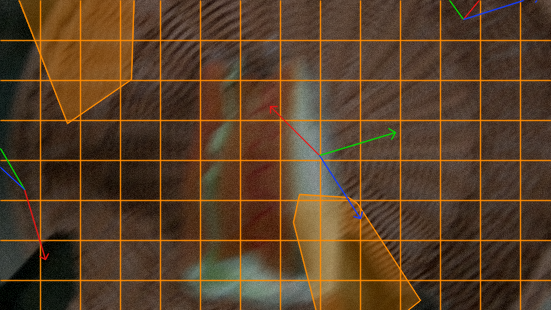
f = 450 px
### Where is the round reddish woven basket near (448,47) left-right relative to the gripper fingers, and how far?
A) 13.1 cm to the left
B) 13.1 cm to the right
B

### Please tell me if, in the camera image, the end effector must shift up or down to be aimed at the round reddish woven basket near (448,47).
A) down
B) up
B

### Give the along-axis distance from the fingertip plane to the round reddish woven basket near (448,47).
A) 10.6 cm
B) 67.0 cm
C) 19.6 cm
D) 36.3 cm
A

